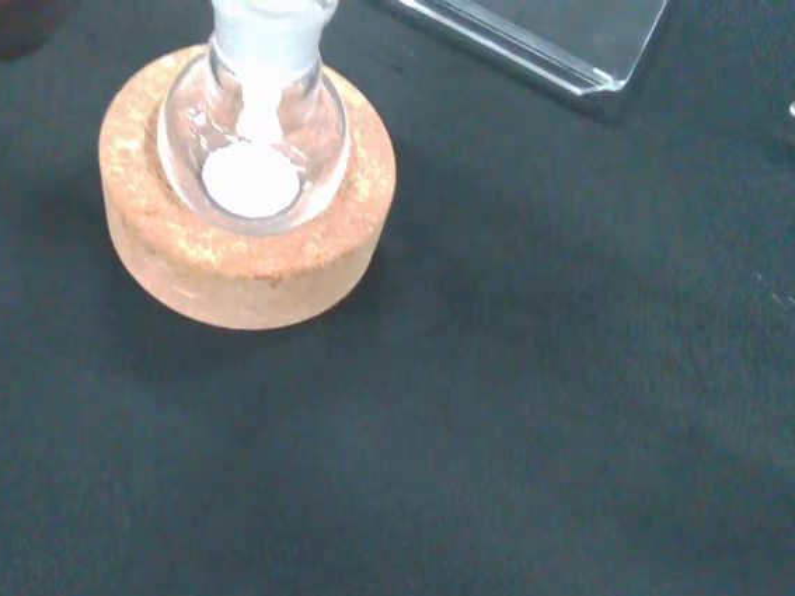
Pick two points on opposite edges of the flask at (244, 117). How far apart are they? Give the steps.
Physical span ≈ 4.7 cm
Endpoints: (159, 117), (345, 117)
Span in pixels = 345 − 159 = 186 px
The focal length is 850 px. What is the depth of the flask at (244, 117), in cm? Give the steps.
Distance = focal length × physical span ÷ span in pixels = 850 × 4.7 ÷ 186 = 21.5 cm
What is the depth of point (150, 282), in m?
0.230
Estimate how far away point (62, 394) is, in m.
0.218
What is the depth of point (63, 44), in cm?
26.8
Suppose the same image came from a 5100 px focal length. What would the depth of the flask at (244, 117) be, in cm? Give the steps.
Distance = focal length × physical span ÷ span in pixels = 5100 × 4.7 ÷ 186 = 128.9 cm
